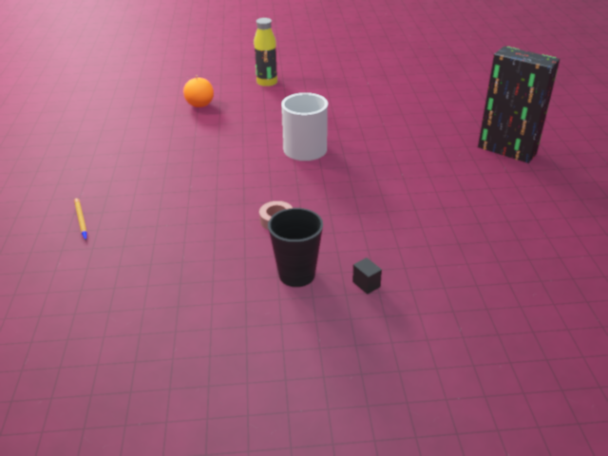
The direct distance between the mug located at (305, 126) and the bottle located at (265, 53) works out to 12.2 inches.
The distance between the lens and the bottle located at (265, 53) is 51.7 inches.
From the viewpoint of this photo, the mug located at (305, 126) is 42.5 inches away.
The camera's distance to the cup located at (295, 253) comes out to 32.2 inches.
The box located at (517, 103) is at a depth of 41.6 inches.
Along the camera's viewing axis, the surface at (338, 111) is 49.7 inches out.
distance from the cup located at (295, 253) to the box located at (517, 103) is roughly 19.6 inches
